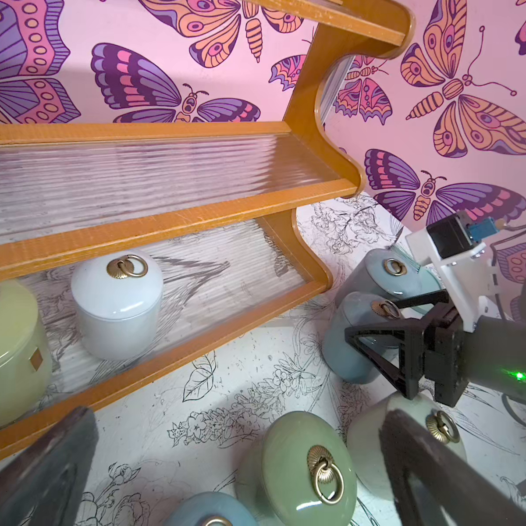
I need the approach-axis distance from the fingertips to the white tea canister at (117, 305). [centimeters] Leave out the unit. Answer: 13.3
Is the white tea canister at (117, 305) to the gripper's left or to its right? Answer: left
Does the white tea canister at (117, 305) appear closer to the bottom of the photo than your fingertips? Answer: no
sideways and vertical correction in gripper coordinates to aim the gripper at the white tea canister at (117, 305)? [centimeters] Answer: left 9.9, down 5.1
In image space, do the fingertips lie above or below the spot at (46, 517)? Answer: above
